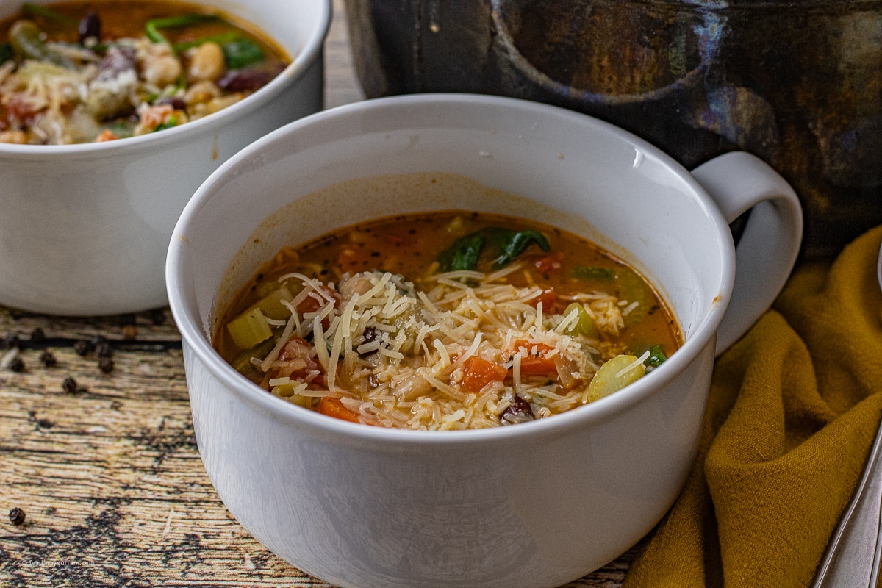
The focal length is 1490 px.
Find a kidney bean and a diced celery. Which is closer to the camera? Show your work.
Kidney bean: at (243, 80), depth ~ 42.3 cm
Diced celery: at (614, 376), depth ~ 32.4 cm
Depths: 32.4 < 42.3
Answer: diced celery
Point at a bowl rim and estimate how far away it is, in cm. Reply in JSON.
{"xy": [422, 436], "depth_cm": 27.7}
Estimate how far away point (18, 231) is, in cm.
36.7
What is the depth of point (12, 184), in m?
0.359
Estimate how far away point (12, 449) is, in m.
0.354
